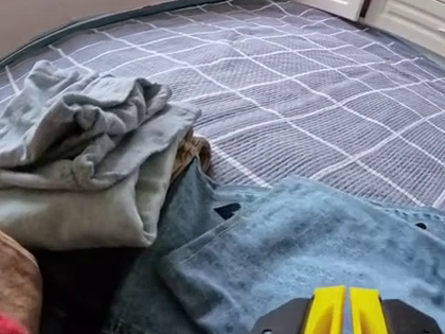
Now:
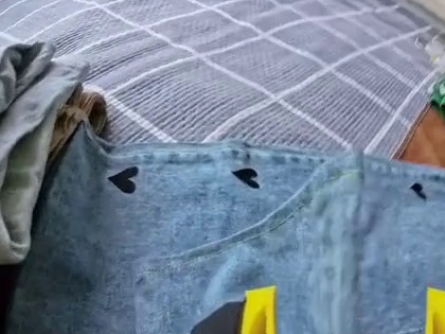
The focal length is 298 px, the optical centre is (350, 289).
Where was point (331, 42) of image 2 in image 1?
[396, 111]
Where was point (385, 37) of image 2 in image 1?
[443, 106]
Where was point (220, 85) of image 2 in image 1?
[306, 145]
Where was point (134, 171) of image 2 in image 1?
[236, 206]
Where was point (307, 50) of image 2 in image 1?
[377, 118]
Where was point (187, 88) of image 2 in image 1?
[278, 145]
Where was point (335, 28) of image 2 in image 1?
[398, 98]
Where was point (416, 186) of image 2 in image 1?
out of view
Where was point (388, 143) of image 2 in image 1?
out of view
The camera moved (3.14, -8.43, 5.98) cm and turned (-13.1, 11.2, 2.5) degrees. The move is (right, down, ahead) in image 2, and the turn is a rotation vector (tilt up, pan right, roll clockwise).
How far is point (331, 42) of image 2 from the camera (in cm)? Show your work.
In image 1: (396, 111)
Lens distortion: too large to triangulate
Estimated depth ~ 101.3 cm
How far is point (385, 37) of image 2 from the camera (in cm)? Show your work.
In image 1: (443, 106)
Lens distortion: too large to triangulate
Estimated depth ~ 128.8 cm
